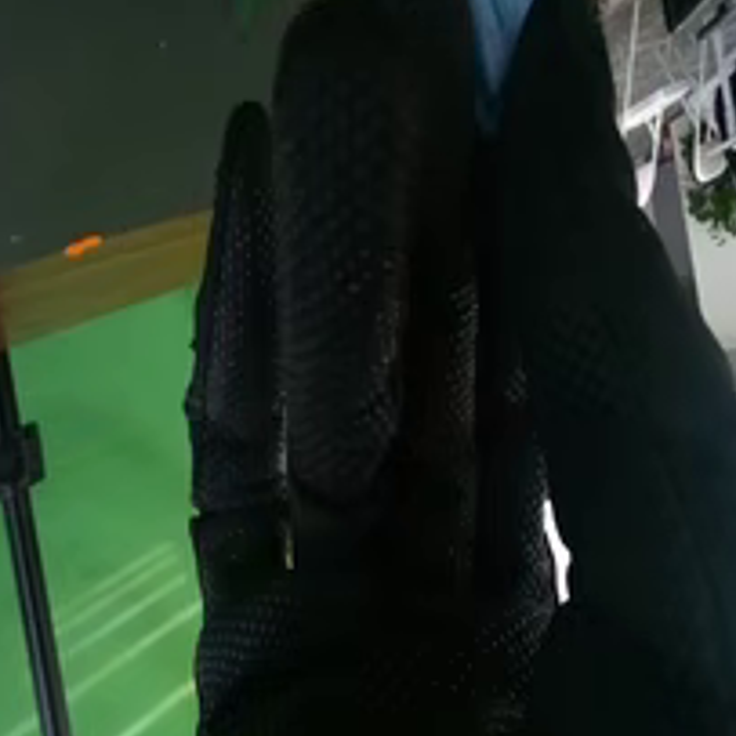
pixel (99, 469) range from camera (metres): 1.060
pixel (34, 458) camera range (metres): 0.359
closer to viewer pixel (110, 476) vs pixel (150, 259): pixel (150, 259)
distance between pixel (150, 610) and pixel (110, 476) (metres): 0.229
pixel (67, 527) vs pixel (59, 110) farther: pixel (67, 527)
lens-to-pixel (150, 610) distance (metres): 1.098
